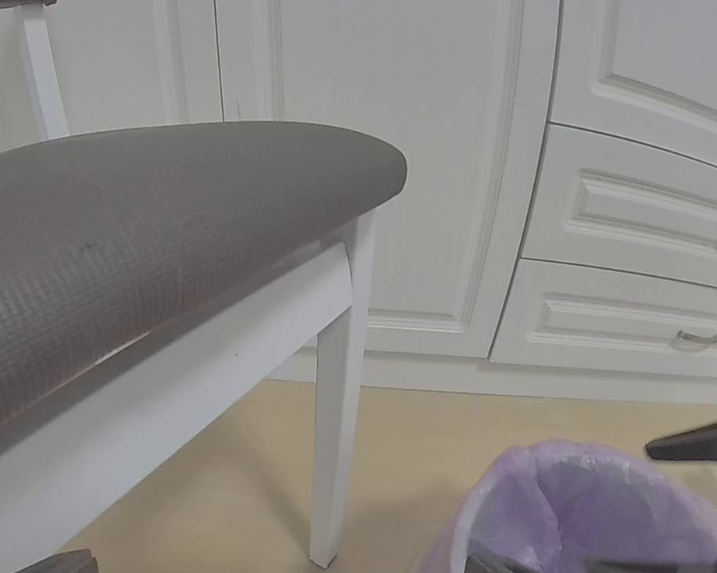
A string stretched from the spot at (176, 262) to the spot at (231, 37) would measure 0.470 meters.
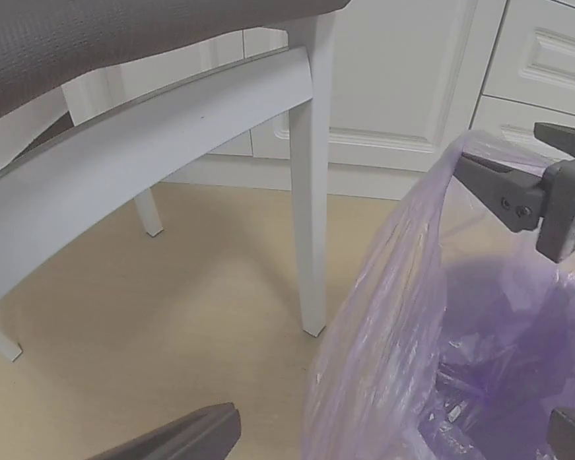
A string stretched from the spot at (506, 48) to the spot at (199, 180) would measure 0.647 meters.
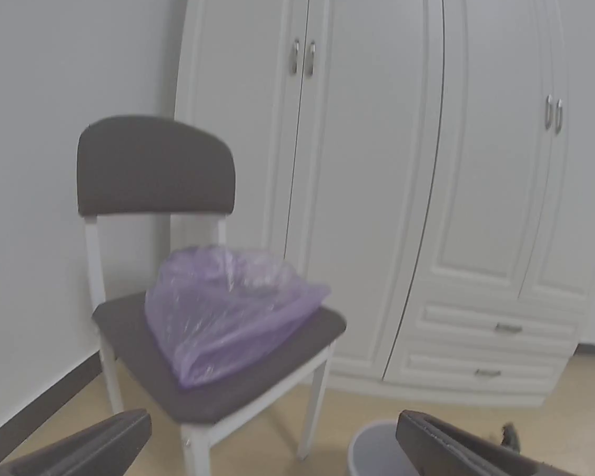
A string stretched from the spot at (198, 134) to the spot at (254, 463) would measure 0.838 meters.
